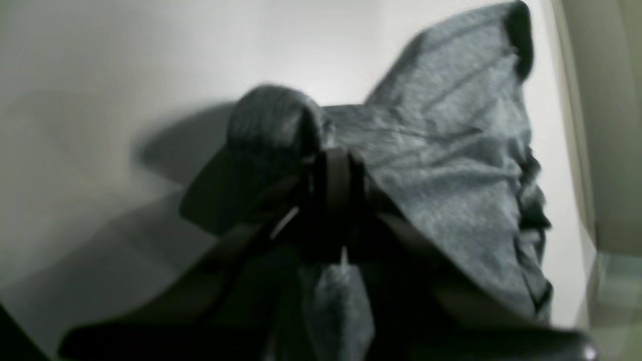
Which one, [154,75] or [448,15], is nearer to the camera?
[154,75]

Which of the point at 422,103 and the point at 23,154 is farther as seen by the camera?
the point at 422,103

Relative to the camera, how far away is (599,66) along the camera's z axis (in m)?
0.49

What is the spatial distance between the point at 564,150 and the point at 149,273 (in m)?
0.66

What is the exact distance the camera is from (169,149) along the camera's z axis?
0.410 ft

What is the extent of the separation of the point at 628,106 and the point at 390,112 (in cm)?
58.7

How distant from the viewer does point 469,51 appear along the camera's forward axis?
0.969ft

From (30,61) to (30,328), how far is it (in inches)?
3.85

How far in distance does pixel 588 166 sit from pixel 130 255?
80.4cm

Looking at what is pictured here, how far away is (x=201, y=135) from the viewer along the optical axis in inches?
5.24

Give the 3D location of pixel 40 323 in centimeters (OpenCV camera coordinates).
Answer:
(-10.4, 5.1, 9.6)

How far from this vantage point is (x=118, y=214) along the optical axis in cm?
11.2

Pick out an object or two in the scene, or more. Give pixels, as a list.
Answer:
- t-shirt [452,150]

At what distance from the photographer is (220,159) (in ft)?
0.44

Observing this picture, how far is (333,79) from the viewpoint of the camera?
185 mm

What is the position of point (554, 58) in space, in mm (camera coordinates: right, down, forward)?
(422, -230, 496)

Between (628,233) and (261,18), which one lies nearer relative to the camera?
(261,18)

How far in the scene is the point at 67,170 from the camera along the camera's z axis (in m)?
0.10
